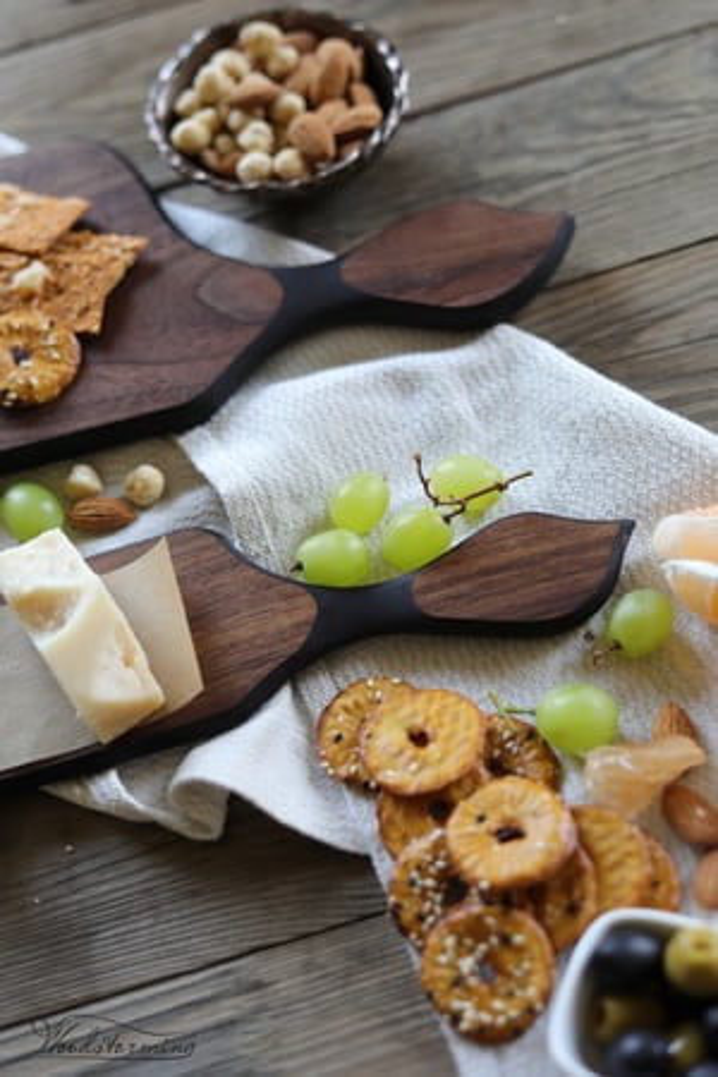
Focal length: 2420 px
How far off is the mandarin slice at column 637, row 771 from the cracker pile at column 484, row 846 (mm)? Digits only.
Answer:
57
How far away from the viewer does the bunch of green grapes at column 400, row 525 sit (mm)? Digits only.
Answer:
797
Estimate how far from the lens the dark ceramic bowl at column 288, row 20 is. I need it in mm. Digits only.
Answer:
923
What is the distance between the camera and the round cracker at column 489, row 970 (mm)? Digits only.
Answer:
705
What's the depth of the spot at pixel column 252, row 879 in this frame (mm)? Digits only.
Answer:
756
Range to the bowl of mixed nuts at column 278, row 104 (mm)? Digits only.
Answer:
895
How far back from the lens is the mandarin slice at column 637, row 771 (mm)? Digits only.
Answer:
734
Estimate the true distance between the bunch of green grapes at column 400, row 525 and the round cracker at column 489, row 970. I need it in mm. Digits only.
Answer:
161
